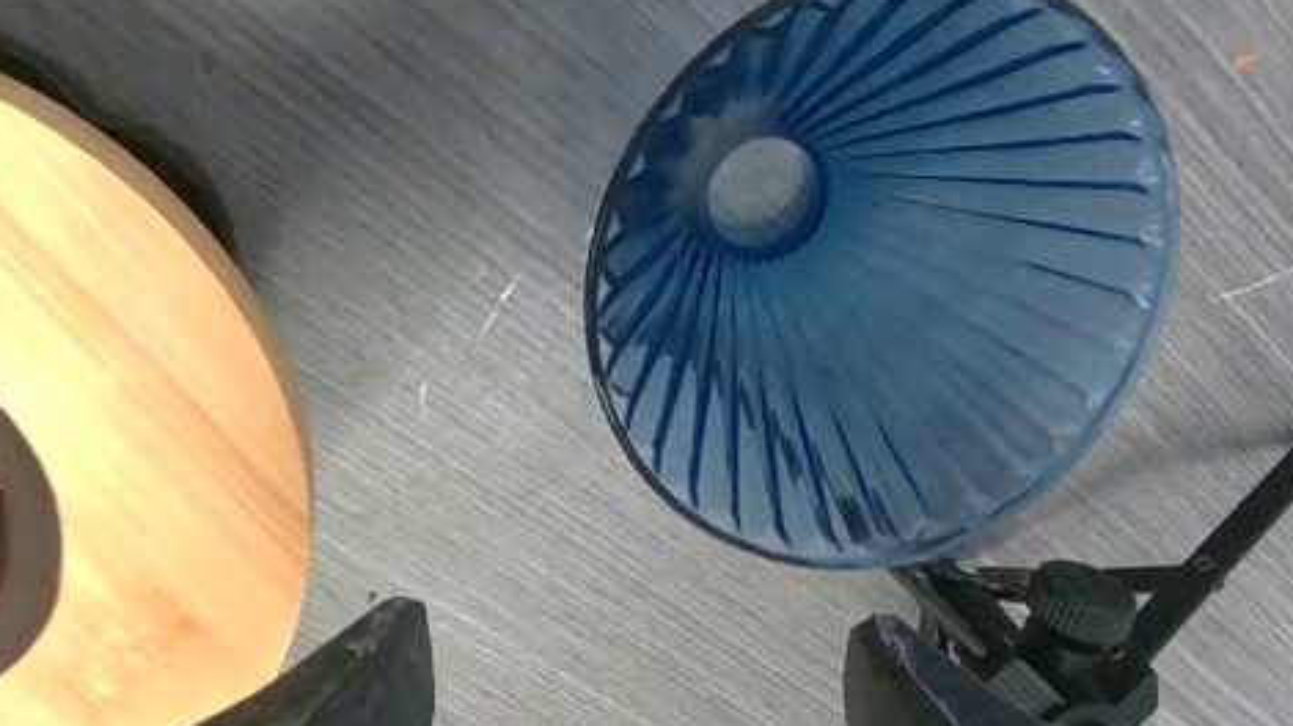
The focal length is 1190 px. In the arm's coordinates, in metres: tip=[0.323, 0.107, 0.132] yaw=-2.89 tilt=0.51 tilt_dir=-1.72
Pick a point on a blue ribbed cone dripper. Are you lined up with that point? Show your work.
Blue ribbed cone dripper: pixel (881, 270)
Spot straight below the gripper: (523, 351)
Gap right in the picture ≈ 0.069 m
Gap up in the picture ≈ 0.022 m
Picture right, in the arm's axes = (cos(yaw), sin(yaw)) = (cos(-2.89), sin(-2.89)) = (-0.969, -0.249)
Picture up, in the arm's axes = (-sin(yaw), cos(yaw)) = (0.249, -0.969)
Move = gap right × picture right + gap up × picture up = 0.069 × (-0.969, -0.249) + 0.022 × (0.249, -0.969) = (-0.061, -0.038) m
Goal = tip + move = (0.323, 0.107) + (-0.061, -0.038) = (0.262, 0.069) m
Length of the move = √((-0.061)² + (-0.038)²) = 0.072 m
Lined up (within 0.02 m)? 0.072 ≥ 0.02, so no
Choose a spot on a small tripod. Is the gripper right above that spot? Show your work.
Small tripod: pixel (1066, 664)
Spot straight below the gripper: (523, 351)
Gap right in the picture ≈ 0.102 m
Gap up in the picture ≈ -0.054 m
Picture right, in the arm's axes = (cos(yaw), sin(yaw)) = (cos(-2.89), sin(-2.89)) = (-0.969, -0.249)
Picture up, in the arm's axes = (-sin(yaw), cos(yaw)) = (0.249, -0.969)
Move = gap right × picture right + gap up × picture up = 0.102 × (-0.969, -0.249) + (-0.054) × (0.249, -0.969) = (-0.112, 0.027) m
Goal = tip + move = (0.323, 0.107) + (-0.112, 0.027) = (0.211, 0.134) m
Length of the move = √((-0.112)² + 0.027²) = 0.115 m
Lined up (within 0.02 m)? 0.115 ≥ 0.02, so no
